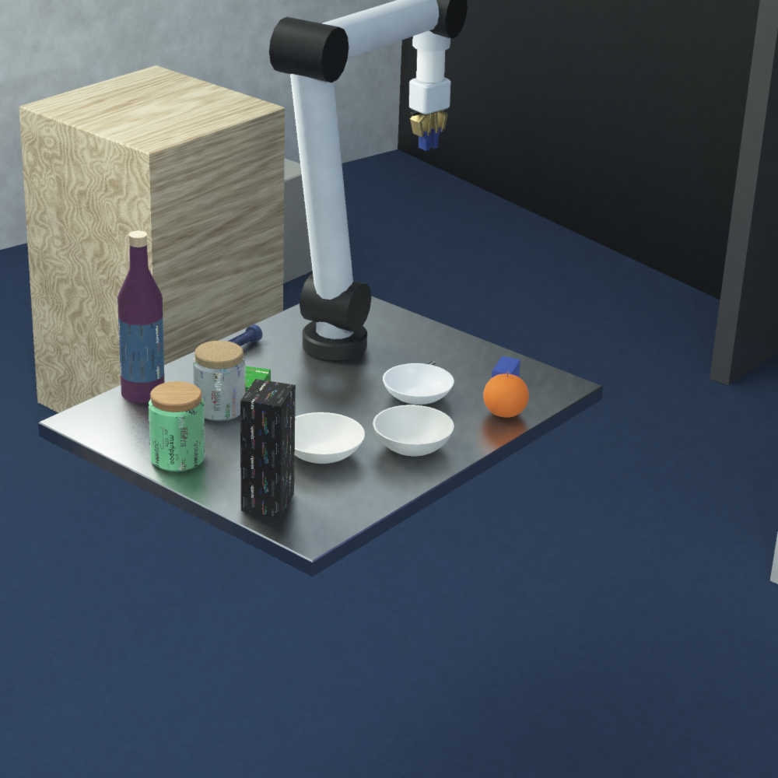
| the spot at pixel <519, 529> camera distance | 442 cm |
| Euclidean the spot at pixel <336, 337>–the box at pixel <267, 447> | 57 cm |
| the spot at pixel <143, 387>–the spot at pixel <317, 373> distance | 33 cm |
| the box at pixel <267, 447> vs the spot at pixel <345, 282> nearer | the box at pixel <267, 447> |
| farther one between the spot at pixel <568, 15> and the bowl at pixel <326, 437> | the spot at pixel <568, 15> |
